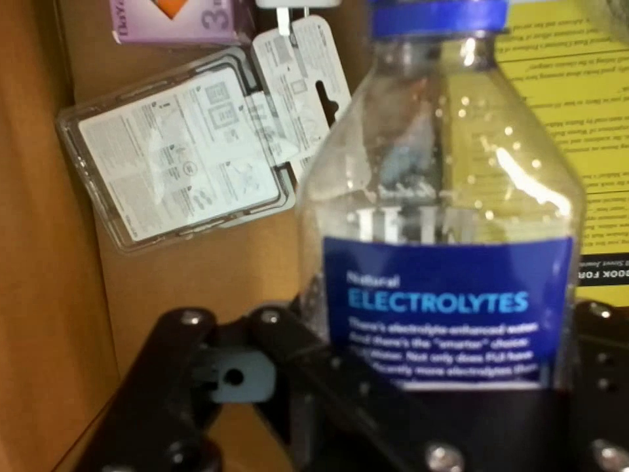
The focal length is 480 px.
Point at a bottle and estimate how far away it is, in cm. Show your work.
Pixel: (440, 210)
Endpoints: (299, 195), (584, 195)
Apparent span = 584 - 299 = 285 px
Physical span: about 6.2 cm
Distance = focal length * physical span / apparent span = 480 * 6.2 / 285 = 10.4 cm
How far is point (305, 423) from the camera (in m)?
0.103
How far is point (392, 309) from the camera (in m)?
0.099
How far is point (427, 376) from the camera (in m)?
0.099
